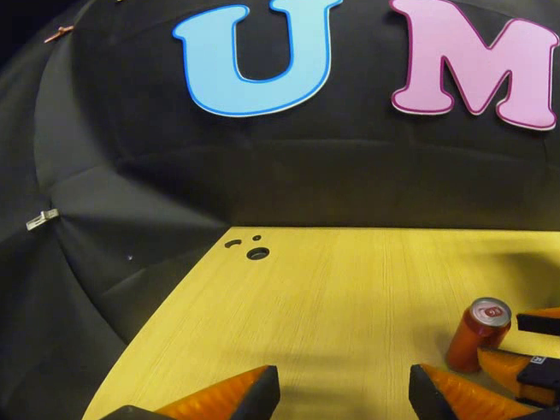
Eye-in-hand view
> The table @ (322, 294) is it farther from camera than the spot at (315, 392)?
Yes
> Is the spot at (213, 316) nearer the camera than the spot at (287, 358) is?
No
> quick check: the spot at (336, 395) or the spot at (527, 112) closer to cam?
The spot at (336, 395)
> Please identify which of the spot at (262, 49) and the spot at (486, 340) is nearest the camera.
The spot at (486, 340)
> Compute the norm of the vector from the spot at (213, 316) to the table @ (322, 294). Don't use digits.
Twenty centimetres
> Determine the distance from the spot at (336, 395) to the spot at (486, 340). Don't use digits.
Twenty centimetres
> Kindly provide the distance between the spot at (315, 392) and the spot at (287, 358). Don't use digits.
Seven centimetres
